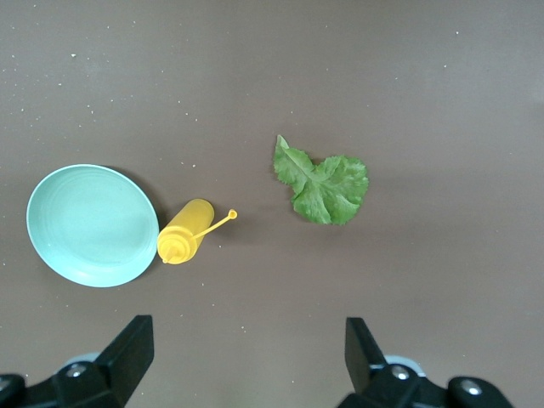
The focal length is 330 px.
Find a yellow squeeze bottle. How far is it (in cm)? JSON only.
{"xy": [180, 238], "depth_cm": 37.9}
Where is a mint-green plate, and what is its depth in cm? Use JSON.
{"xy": [93, 224], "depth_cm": 52.0}
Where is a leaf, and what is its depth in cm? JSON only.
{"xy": [329, 189], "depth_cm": 51.1}
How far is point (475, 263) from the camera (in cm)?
56.2
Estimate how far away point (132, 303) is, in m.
0.565
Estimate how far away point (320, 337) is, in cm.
59.2
